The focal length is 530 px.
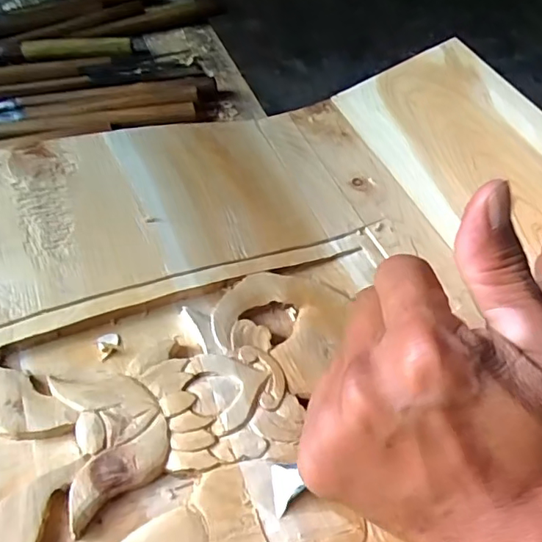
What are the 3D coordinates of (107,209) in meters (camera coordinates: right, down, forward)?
(-0.096, -0.037, 0.317)

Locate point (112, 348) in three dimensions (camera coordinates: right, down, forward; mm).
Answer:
(-78, 38, 270)

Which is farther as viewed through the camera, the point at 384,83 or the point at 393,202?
the point at 384,83

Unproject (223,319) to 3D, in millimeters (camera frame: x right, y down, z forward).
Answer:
(-25, 25, 285)

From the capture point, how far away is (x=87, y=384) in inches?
9.83

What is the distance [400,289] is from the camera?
0.656ft

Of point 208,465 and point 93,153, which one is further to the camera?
point 93,153

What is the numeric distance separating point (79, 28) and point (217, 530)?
48.5 centimetres

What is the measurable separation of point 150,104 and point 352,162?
0.182 meters

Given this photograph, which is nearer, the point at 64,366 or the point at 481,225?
the point at 481,225

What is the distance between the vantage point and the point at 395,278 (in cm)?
20.7

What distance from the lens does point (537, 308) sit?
0.181 meters

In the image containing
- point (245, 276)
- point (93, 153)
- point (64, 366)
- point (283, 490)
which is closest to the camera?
point (283, 490)

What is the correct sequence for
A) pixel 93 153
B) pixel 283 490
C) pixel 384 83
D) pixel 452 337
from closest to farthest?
pixel 452 337 < pixel 283 490 < pixel 93 153 < pixel 384 83

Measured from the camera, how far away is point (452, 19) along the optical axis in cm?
153.6

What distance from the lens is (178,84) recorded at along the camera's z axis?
465 mm

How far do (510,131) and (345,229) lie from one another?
0.157 metres

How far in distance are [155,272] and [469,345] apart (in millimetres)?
176

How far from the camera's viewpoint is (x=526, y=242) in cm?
34.5

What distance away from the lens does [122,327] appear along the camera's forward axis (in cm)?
27.9

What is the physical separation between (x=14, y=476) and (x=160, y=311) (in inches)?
3.84

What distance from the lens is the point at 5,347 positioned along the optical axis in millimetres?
259

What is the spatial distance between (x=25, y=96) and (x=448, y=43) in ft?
1.211
